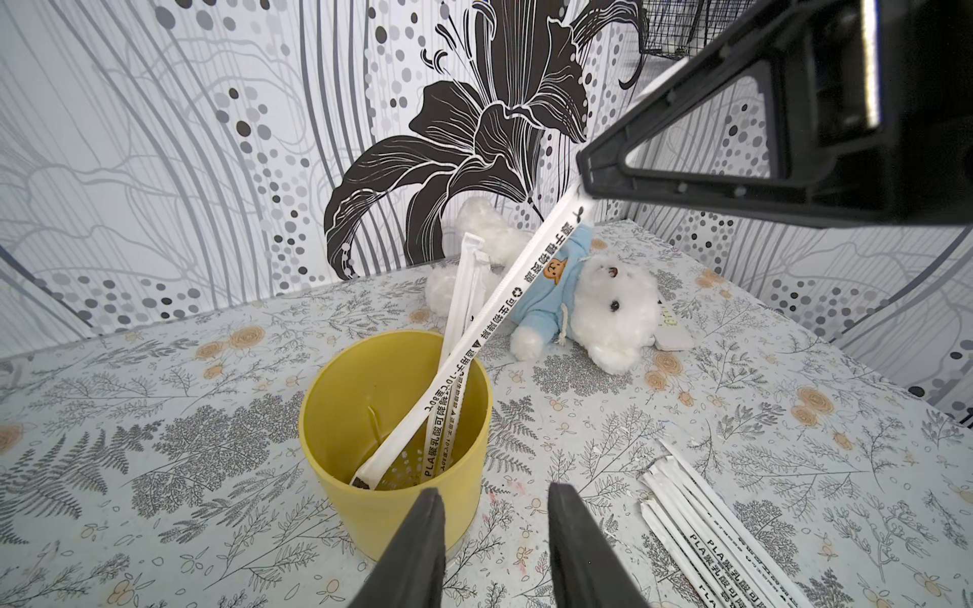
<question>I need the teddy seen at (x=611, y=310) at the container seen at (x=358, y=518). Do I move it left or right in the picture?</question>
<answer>left</answer>
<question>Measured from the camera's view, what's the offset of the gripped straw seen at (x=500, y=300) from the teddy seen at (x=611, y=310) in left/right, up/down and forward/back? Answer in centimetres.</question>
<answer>left: 14.1 cm, up: 0.7 cm, back: 27.2 cm</answer>
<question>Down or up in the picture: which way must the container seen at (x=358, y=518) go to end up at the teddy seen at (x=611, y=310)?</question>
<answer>up</answer>
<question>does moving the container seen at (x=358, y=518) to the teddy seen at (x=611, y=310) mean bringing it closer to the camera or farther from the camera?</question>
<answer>farther</answer>
